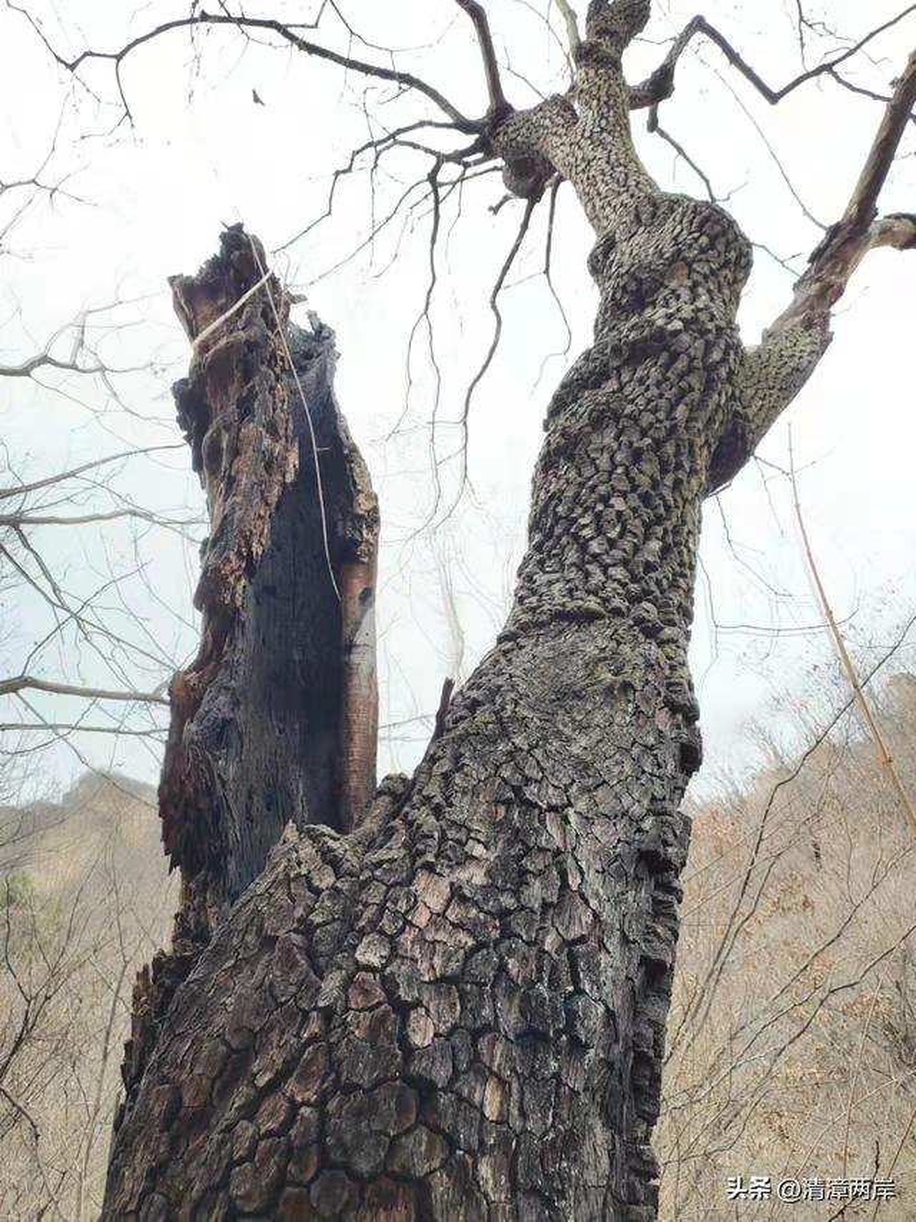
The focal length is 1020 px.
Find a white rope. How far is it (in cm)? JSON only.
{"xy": [305, 408], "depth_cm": 172.3}
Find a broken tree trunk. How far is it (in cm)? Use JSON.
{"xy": [261, 605], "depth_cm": 174.0}
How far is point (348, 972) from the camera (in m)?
1.19
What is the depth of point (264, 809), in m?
1.59
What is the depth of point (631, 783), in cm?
142.5
